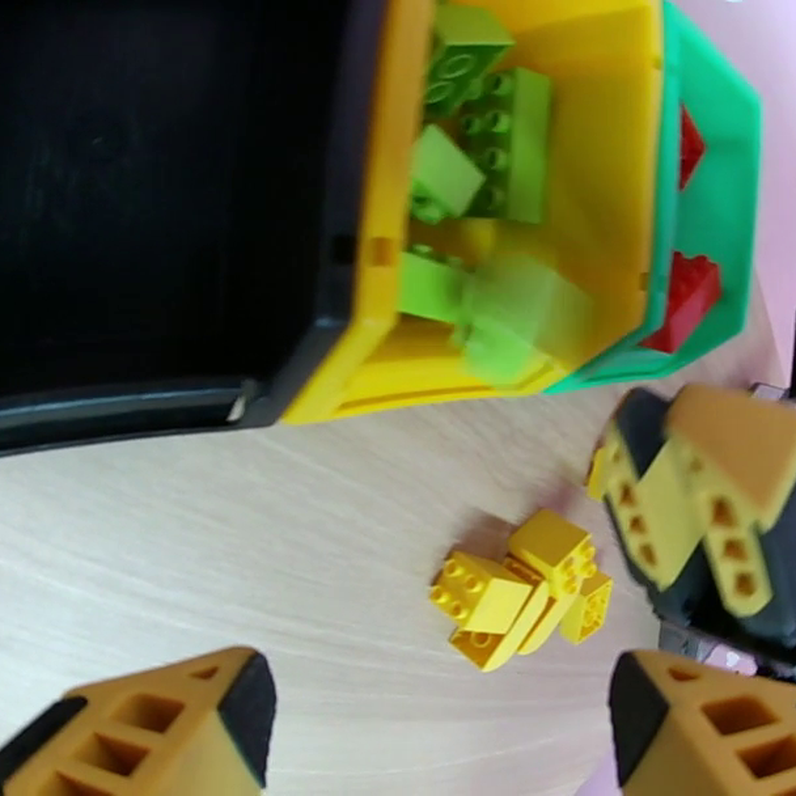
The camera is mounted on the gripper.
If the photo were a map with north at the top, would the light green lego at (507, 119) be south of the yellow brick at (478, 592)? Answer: No
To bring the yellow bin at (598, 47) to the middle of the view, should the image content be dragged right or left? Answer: Left
